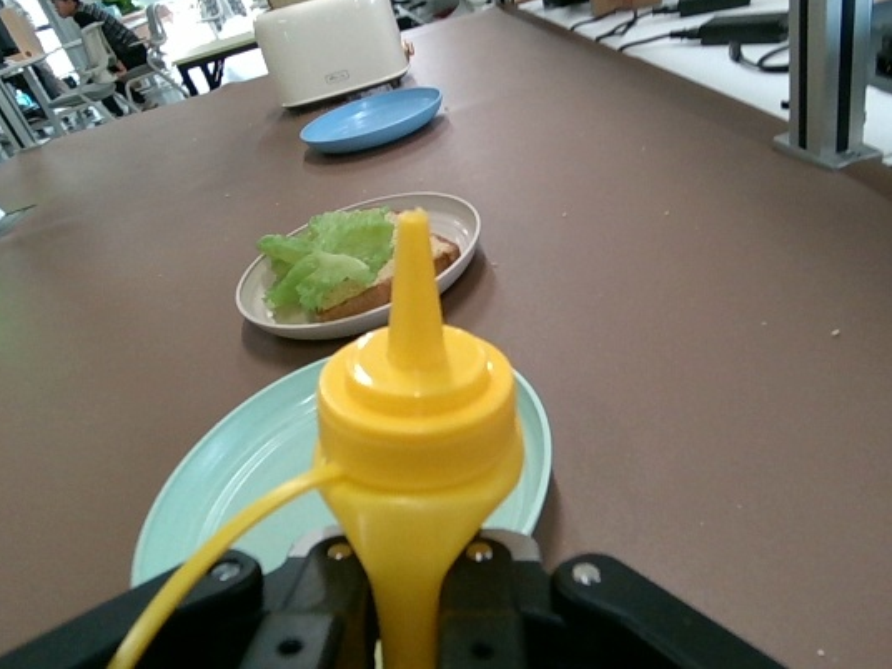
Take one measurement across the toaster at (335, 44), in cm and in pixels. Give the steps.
Real size ≈ 22.4 cm
Edge pixels: (267, 65), (396, 26)
Size in pixels = √((396 − 267)² + (65 − 26)²) = 135 px
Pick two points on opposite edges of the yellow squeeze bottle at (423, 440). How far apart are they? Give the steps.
Real size ≈ 3.5 cm
Edge pixels: (320, 440), (521, 440)
Size in pixels = 521 − 320 = 201 px
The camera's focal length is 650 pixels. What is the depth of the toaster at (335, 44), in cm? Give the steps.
Depth = focal length × real size / size in pixels = 650 × 22.4 / 135 = 107.9 cm
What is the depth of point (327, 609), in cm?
10.1
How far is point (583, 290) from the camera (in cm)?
43.0
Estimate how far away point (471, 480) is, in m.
0.107
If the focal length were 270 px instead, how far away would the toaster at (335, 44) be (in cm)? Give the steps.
Depth = focal length × real size / size in pixels = 270 × 22.4 / 135 = 44.8 cm
